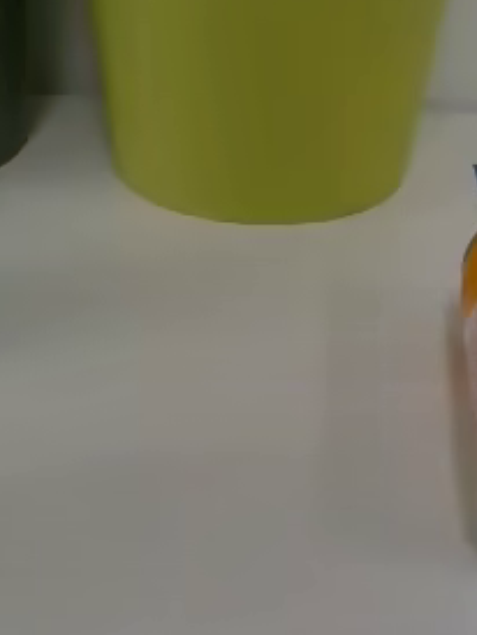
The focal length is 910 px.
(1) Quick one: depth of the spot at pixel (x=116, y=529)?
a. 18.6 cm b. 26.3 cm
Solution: b
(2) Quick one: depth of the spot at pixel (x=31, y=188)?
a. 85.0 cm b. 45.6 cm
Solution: b
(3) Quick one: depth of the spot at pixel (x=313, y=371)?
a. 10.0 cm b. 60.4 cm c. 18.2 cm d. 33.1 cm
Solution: d
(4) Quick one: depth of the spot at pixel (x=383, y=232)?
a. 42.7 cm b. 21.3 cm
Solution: a
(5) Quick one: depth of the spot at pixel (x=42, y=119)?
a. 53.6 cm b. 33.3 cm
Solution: a
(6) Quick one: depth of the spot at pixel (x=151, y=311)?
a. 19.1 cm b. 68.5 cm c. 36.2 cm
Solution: c
